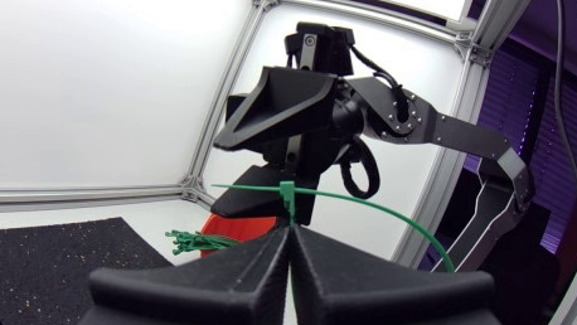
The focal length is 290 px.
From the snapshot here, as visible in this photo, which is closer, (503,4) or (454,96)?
(503,4)

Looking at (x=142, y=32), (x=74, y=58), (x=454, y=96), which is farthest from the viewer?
(x=454, y=96)

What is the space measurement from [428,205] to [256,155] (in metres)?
0.538

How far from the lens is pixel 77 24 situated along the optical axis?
0.428 m

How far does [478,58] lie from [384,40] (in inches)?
11.17

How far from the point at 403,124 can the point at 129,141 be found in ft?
2.298

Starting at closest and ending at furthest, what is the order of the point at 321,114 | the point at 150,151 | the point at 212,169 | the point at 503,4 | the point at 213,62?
the point at 321,114, the point at 503,4, the point at 150,151, the point at 213,62, the point at 212,169

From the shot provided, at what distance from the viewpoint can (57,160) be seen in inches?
20.00

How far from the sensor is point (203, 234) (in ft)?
1.801

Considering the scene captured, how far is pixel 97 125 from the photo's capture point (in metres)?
0.587

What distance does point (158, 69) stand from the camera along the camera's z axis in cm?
69.0

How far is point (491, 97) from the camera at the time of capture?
2.061 meters

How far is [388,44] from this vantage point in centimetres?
75.7

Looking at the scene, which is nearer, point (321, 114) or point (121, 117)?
point (321, 114)

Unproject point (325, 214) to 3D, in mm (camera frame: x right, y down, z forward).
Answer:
(108, 152, 816)

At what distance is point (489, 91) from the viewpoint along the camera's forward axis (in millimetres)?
2069

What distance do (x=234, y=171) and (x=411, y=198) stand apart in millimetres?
557

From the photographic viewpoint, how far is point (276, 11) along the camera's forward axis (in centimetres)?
89.6

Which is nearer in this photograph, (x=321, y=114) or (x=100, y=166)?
(x=321, y=114)

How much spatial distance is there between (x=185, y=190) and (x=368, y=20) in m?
0.812

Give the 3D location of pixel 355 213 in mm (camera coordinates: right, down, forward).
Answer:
(190, 145, 784)

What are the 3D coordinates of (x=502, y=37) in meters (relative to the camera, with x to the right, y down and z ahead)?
(0.519, -0.300, 0.501)

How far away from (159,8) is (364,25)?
1.955 feet
